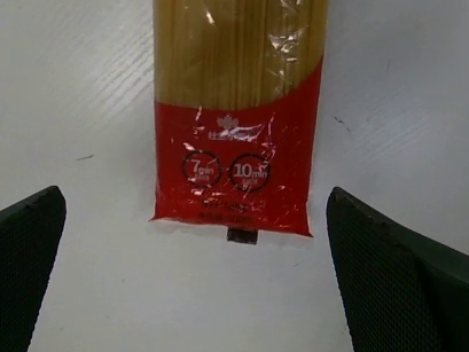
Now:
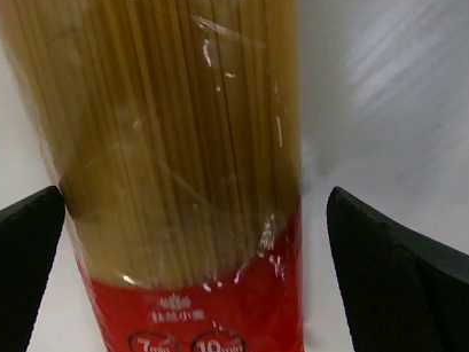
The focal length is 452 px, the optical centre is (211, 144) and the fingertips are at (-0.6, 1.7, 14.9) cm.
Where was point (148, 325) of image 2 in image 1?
[203, 144]
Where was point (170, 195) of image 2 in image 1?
[241, 33]
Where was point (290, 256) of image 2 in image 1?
[311, 99]
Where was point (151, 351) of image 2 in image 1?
[199, 171]
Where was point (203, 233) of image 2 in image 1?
[257, 67]
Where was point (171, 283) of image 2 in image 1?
[227, 107]
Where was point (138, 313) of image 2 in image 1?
[196, 133]
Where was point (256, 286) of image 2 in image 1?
[286, 119]
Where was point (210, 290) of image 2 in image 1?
[253, 116]
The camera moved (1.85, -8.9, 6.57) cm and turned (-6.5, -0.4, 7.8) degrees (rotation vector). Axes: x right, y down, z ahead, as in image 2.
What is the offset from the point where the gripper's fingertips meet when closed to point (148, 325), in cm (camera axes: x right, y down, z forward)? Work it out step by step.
In image 1: (203, 144)
Lens distortion: small
With the camera's turn undone = (203, 144) rotated by (6.5, 0.4, -7.8) degrees = (203, 94)
Disparity in y = 94 - 325 = -231 px
Pixels from centre = 94 - 144 = -50 px
Depth = (focal length * move down - pixels from centre * move ahead) / disparity = (452 * (-8.9) - (-50) * 6.57) / (-231) = (-4022.8 - (-328.5)) / (-231) = -3694.3 / (-231) = 16.0 cm
Right of the camera = (x - centre x) * depth / focal length = (148 - 211) * 16.0 / 452 = -2.2 cm
Down from the camera = (y - centre y) * depth / focal length = (325 - 144) * 16.0 / 452 = 6.4 cm
From the fingertips = (right, down, depth) - fingertips = (-2.2, 6.4, 16.0) - (-0.6, 1.7, 14.9) = (-1.6, 4.7, 1.1) cm
Between the fingers? no
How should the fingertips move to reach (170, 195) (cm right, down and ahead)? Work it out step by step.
In image 1: (241, 33)
Lens distortion: small
With the camera's turn undone = (241, 33) rotated by (6.5, 0.4, -7.8) degrees = (226, -27)
Disparity in y = -27 - 195 = -222 px
Pixels from centre = -27 - 144 = -171 px
Depth = (focal length * move down - pixels from centre * move ahead) / disparity = (452 * (-8.9) - (-171) * 6.57) / (-222) = (-4022.8 - (-1123.47)) / (-222) = -2899.33 / (-222) = 13.1 cm
Right of the camera = (x - centre x) * depth / focal length = (170 - 211) * 13.1 / 452 = -1.2 cm
Down from the camera = (y - centre y) * depth / focal length = (195 - 144) * 13.1 / 452 = 1.5 cm
From the fingertips = (right, down, depth) - fingertips = (-1.2, 1.5, 13.1) - (-0.6, 1.7, 14.9) = (-0.6, -0.2, -1.8) cm
Between the fingers? maybe
